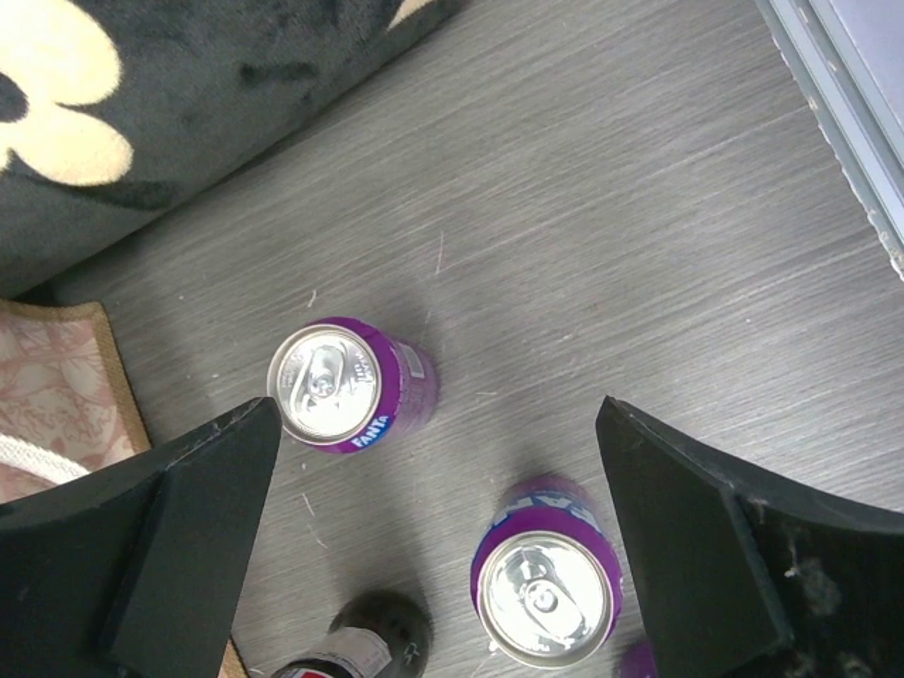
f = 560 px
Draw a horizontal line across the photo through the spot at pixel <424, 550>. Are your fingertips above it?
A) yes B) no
A
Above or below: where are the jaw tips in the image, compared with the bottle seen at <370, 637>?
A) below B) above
B
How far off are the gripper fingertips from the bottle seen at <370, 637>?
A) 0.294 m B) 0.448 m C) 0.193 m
C
